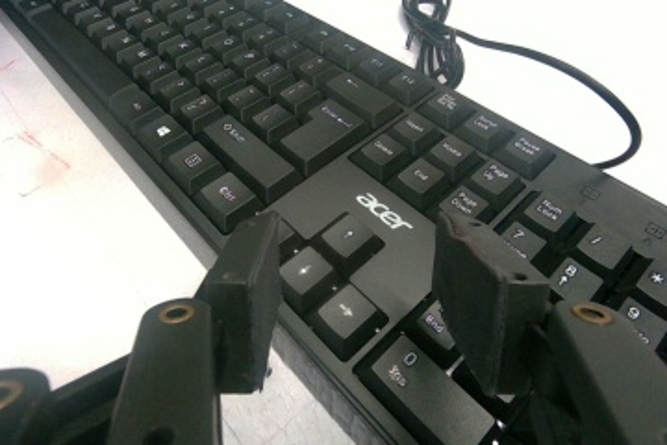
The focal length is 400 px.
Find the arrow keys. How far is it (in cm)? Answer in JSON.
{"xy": [306, 271], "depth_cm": 12.8}
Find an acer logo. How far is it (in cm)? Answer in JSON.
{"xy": [384, 212], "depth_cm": 14.5}
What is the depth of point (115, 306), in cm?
14.3
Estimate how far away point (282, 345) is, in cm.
12.9
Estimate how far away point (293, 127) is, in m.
0.172
